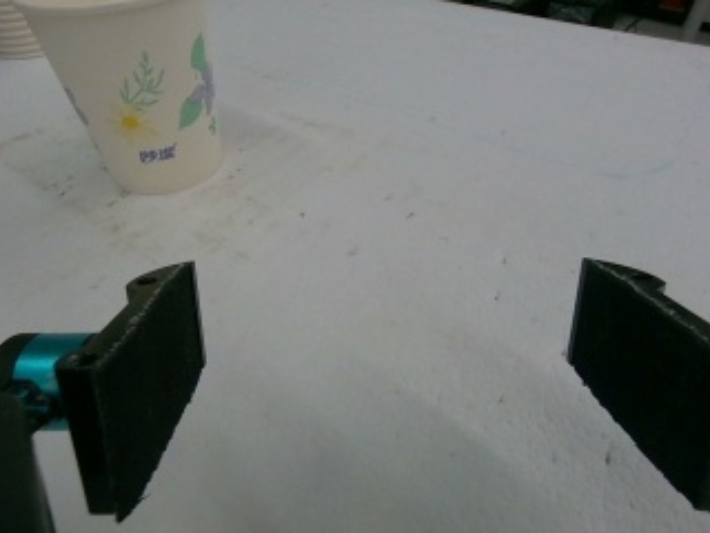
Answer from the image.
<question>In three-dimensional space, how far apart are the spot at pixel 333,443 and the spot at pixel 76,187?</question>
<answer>17.3 cm</answer>
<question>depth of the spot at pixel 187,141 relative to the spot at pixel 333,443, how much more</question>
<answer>7.2 cm</answer>
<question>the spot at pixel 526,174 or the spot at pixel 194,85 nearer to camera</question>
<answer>The spot at pixel 194,85</answer>
